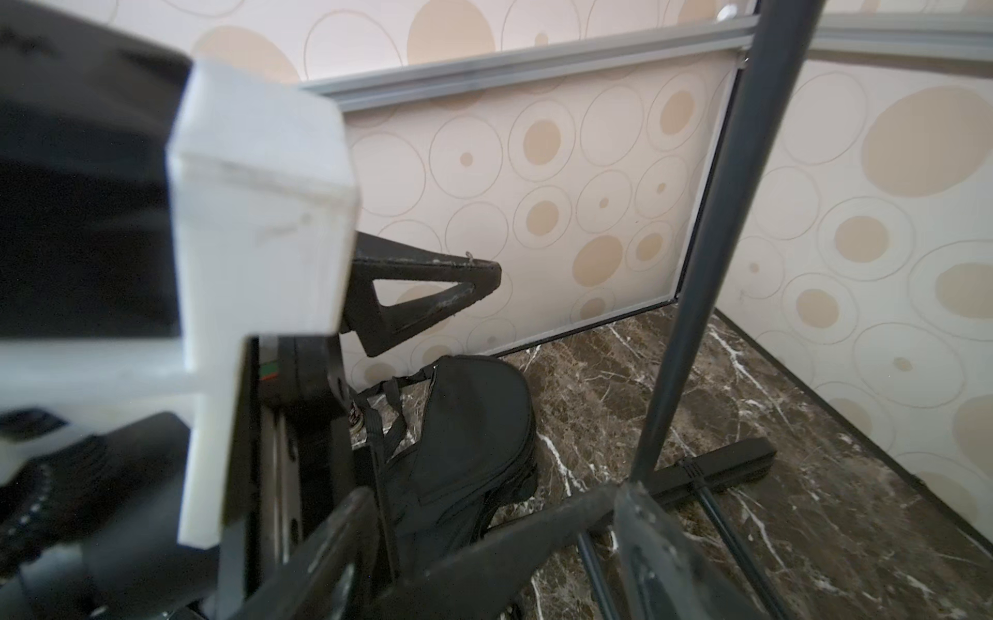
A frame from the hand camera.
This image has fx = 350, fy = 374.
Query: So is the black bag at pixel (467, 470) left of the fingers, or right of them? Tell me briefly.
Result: Left, judging by the image.
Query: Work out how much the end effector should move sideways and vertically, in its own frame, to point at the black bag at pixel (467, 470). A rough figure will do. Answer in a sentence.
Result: It's 4 cm left and 30 cm down in the gripper's frame.
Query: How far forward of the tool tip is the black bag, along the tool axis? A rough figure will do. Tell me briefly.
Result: Roughly 26 cm ahead of the tips.
